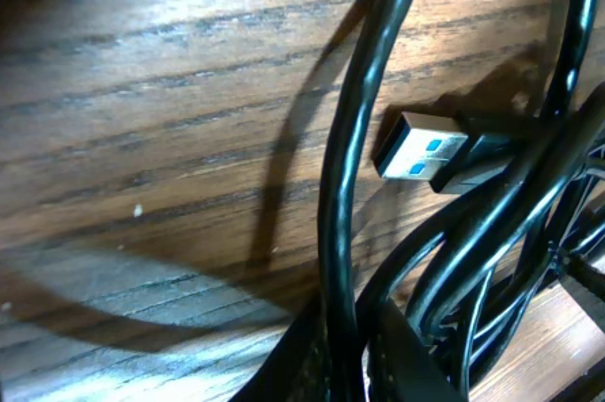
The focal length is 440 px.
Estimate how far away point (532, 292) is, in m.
0.116
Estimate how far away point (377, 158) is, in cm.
7.8
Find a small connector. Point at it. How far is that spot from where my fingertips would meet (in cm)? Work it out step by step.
Where the fingertips would meet: at (349, 315), depth ≈ 9.5 cm
Small connector: at (426, 139), depth ≈ 7.5 cm
Ahead = object depth − fingertip depth = 7.5 − 9.5 = -2.0 cm
Right of the fingertips ≈ 1.3 cm
Down from the fingertips ≈ -3.7 cm
Straight-line distance = √(ahead² + right² + down²) = √((-2.0)² + 1.3² + (-3.7)²) = 4.4 cm
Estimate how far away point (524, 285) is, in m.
0.112
